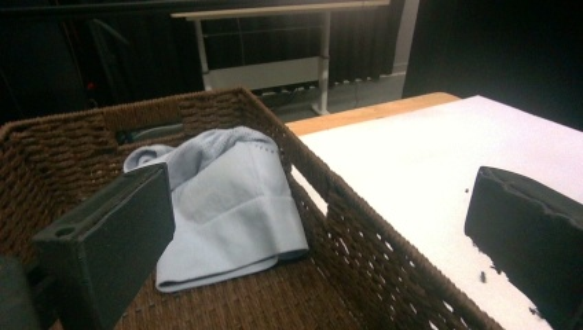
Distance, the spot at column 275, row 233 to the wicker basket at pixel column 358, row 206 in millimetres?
Best guess: 98 millimetres.
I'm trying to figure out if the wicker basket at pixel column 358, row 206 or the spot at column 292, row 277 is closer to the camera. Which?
The wicker basket at pixel column 358, row 206 is closer.
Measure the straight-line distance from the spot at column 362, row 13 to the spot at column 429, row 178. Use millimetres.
About 2286 millimetres apart.
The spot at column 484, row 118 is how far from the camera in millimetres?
Roughly 583 millimetres from the viewpoint.
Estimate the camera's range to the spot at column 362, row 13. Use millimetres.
Around 2328 millimetres.
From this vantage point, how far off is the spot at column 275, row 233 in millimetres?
The depth is 271 millimetres.
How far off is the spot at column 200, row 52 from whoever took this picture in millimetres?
1590 millimetres, roughly.
